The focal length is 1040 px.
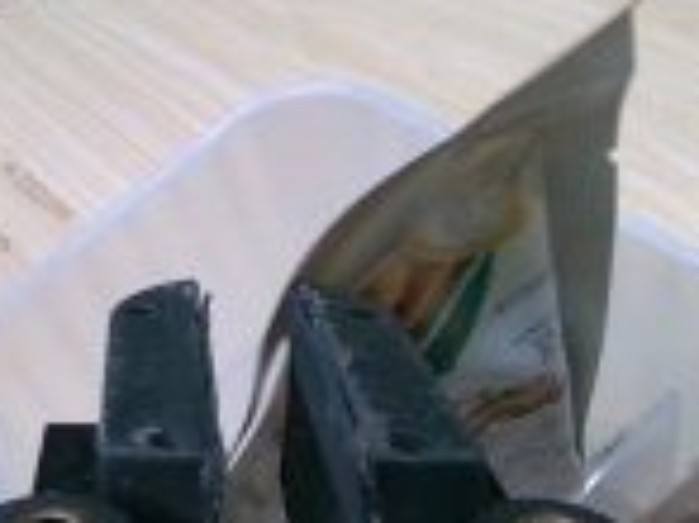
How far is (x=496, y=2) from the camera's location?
420 millimetres

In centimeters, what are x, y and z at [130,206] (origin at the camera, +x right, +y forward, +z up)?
(-5.6, 25.9, 1.4)

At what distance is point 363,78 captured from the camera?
0.41 m

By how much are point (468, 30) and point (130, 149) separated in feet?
0.45

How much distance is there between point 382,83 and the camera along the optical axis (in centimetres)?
40.5

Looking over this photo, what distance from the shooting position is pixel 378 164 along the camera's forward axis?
0.900 feet

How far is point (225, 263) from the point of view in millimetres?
288

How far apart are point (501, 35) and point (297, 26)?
3.31 inches

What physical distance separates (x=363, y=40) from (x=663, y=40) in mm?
108

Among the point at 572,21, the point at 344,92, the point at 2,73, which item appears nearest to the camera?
the point at 344,92

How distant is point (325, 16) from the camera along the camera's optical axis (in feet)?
1.44

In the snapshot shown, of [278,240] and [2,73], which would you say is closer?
[278,240]

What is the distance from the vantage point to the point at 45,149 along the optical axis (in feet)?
1.38

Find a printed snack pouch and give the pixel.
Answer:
(492,268)

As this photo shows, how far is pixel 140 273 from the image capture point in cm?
26.8

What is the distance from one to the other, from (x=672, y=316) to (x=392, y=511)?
16.6cm

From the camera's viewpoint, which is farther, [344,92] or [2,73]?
[2,73]

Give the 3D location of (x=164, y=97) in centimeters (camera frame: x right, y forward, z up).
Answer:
(-7.8, 42.6, 6.8)
